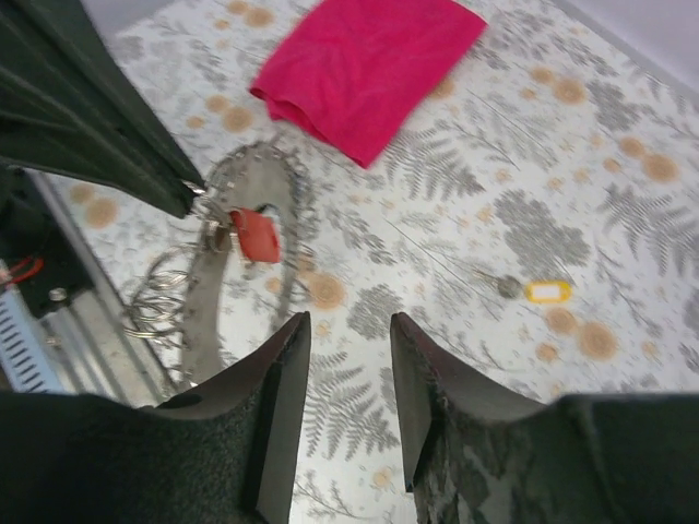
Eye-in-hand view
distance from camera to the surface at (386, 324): 0.452 m
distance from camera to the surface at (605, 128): 0.530 m
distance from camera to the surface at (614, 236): 0.480 m
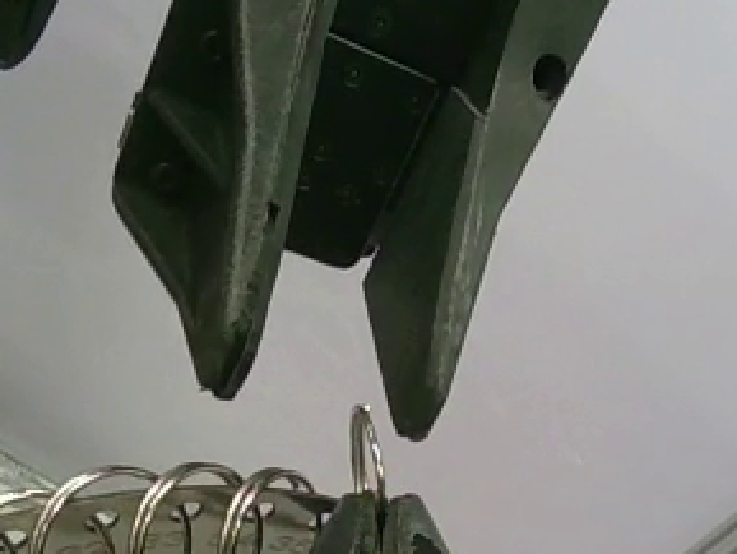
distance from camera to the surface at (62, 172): 0.782 m
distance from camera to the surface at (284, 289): 0.837 m
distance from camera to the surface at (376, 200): 0.233 m
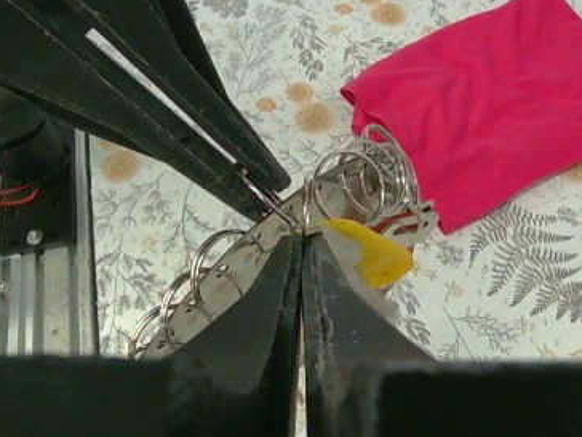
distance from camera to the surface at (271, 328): 0.091 m
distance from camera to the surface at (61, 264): 0.575 m
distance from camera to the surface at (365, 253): 0.159 m
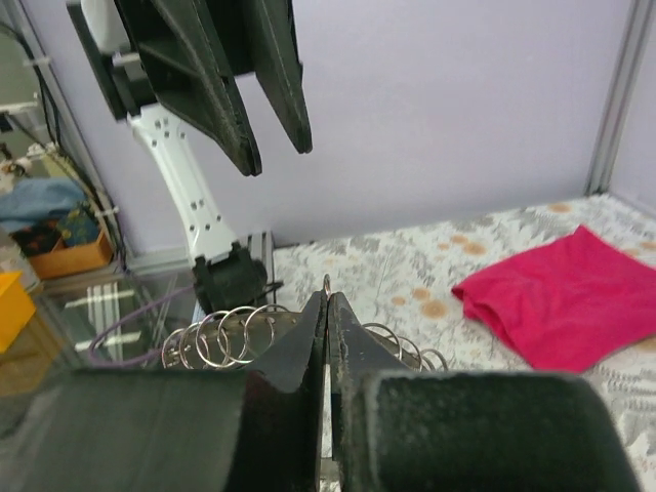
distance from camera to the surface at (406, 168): 0.815 m
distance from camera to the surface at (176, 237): 0.823 m
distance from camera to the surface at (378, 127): 0.763 m
